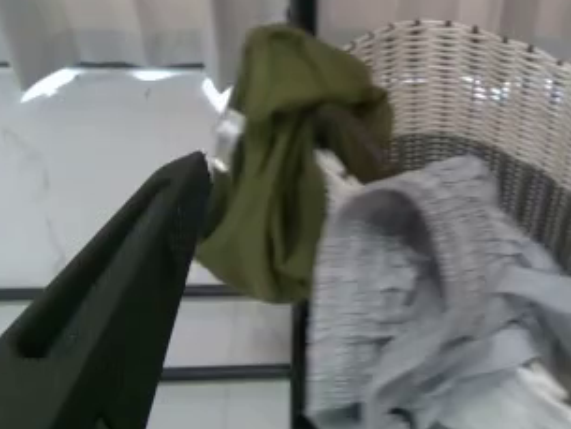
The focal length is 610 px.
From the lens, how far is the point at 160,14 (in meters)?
1.314

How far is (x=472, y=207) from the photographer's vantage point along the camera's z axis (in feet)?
1.017

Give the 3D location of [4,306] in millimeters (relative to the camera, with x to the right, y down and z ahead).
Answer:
(-407, 134, 981)

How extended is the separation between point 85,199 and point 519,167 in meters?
0.767

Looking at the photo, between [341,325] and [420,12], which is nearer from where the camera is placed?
[341,325]

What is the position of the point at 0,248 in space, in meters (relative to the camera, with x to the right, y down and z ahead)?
(-0.451, 0.052, 1.067)

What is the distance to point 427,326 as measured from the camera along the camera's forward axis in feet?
1.097

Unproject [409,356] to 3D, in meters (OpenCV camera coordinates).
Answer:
(0.070, 0.080, 0.337)

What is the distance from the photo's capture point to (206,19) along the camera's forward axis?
1236 millimetres

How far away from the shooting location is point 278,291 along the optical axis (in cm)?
57.0

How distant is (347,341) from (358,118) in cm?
18.6

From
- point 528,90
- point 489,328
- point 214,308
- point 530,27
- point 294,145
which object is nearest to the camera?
point 489,328

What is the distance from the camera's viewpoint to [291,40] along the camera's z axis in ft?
1.421

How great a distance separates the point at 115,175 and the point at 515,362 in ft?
3.157

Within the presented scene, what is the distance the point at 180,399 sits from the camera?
2.800 feet

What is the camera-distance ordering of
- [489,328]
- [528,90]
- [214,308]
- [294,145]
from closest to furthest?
[489,328], [294,145], [528,90], [214,308]

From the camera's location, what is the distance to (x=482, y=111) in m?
0.710

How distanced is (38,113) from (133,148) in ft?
0.780

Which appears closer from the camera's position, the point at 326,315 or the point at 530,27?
the point at 326,315

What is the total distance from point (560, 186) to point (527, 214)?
7.7cm

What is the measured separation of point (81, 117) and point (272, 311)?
2.098 ft

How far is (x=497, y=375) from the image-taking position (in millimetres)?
364

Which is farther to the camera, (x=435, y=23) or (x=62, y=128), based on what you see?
(x=62, y=128)
